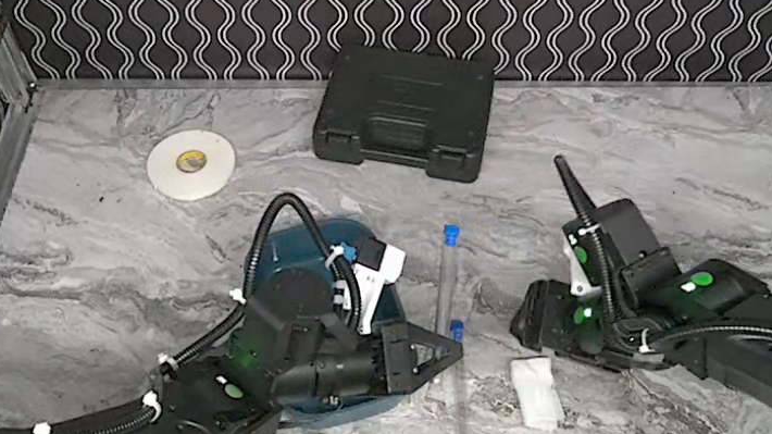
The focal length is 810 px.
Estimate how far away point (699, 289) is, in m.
0.609
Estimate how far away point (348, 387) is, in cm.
71.4
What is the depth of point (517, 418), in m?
0.902
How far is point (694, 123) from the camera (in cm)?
119.6
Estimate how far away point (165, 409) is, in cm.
59.0
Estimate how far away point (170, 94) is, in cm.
122.1
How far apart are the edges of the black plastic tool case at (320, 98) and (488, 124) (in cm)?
23.7
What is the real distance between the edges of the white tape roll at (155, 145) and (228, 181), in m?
0.118
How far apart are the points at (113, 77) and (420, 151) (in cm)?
51.1
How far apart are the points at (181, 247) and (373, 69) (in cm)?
39.0
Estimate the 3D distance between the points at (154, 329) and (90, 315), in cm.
8.4
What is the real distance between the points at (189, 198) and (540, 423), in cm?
53.3
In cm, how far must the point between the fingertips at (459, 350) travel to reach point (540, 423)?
19.1
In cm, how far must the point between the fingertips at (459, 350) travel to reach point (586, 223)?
19.8
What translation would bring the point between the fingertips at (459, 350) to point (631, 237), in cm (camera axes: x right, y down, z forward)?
12.7, -11.9, -11.8
